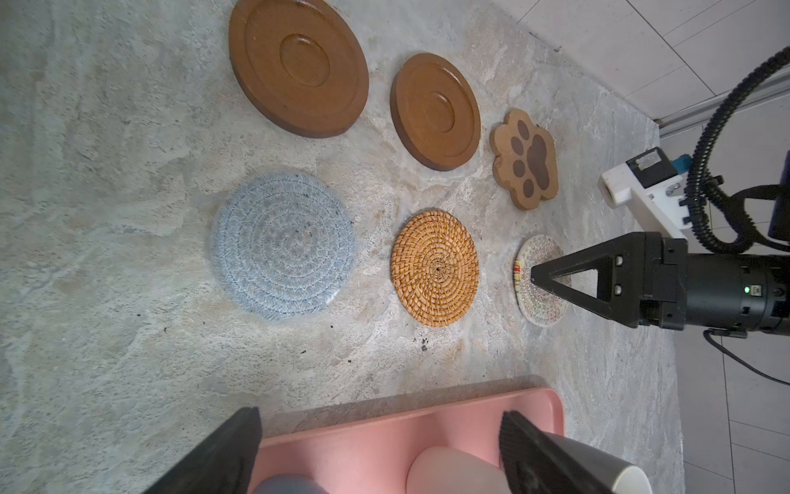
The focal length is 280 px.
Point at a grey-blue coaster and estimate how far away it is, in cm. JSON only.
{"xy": [284, 244], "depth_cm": 20.8}
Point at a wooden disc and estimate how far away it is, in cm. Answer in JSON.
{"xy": [297, 59], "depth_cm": 22.5}
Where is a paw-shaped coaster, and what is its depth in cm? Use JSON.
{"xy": [522, 143], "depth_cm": 35.0}
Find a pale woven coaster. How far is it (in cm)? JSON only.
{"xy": [434, 270], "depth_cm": 27.5}
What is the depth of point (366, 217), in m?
0.250
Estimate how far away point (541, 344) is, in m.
0.350
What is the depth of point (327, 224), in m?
0.225
